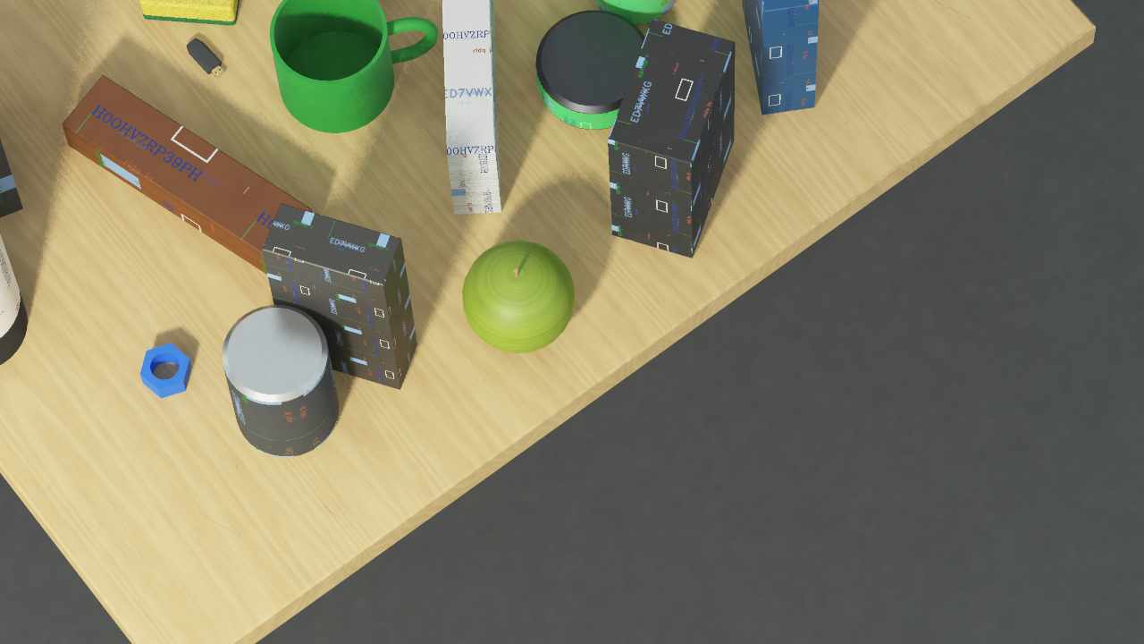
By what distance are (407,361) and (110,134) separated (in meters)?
0.279

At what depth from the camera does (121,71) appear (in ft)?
11.140

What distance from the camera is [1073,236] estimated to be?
3996mm

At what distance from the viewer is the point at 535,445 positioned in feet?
12.899

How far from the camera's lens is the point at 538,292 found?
3.236m

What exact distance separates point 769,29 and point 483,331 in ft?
0.970

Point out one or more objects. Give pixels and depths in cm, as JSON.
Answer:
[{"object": "can", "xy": [587, 67], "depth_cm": 334.6}]

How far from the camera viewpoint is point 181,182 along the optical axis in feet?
10.876

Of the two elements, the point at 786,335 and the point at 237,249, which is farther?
the point at 786,335

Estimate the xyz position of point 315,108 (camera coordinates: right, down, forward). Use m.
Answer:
(-0.187, -0.155, 3.336)

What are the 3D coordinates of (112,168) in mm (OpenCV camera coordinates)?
(-337, -112, 3350)

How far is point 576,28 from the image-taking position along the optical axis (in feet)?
11.022

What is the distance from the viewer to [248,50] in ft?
11.152

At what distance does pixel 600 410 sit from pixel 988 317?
34.7 cm

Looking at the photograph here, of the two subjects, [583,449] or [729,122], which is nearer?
[729,122]

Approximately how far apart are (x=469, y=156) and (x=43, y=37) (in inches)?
14.58

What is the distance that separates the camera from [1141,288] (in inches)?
156.48

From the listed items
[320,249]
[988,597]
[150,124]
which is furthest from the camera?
[988,597]
